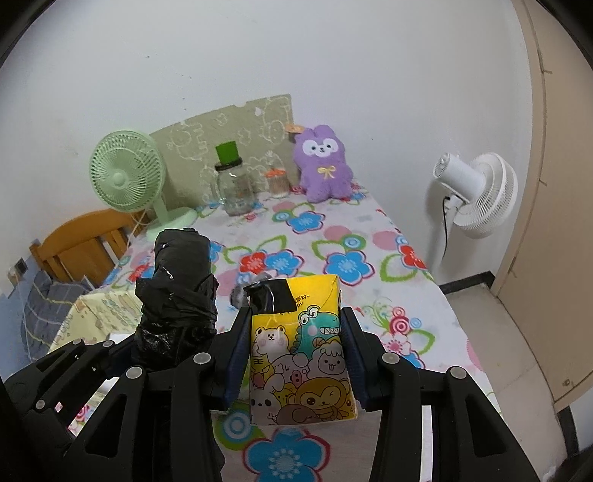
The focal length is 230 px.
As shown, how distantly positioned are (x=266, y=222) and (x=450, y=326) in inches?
17.16

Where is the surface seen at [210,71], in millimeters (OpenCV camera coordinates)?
(-242, -485, 503)

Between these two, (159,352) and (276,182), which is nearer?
(159,352)

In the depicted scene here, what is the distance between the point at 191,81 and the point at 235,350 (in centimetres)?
72.0

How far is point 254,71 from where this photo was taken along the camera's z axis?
0.519 metres

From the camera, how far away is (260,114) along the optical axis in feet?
1.948

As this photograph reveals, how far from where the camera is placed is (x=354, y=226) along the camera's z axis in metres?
0.468

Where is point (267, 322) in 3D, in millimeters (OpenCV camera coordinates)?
(-14, 38, 105)

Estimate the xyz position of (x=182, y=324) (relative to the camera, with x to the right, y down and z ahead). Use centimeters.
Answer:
(-6.0, 4.3, 10.7)

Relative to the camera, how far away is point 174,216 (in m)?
0.635

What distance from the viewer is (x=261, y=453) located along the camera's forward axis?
157 mm

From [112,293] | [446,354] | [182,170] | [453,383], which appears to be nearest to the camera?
[453,383]

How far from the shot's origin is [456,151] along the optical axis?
2.180 feet

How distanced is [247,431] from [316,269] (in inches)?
10.44

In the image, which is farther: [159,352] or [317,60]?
[317,60]

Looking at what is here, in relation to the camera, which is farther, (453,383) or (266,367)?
(266,367)

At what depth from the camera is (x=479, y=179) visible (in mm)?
520

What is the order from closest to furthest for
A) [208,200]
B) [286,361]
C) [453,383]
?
[453,383] < [286,361] < [208,200]

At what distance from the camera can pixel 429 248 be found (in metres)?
0.893

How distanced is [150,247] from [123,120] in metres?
0.446

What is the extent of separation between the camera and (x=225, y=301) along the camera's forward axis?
0.349 m

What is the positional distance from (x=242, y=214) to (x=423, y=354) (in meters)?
0.521

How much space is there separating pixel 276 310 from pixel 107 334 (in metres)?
0.395
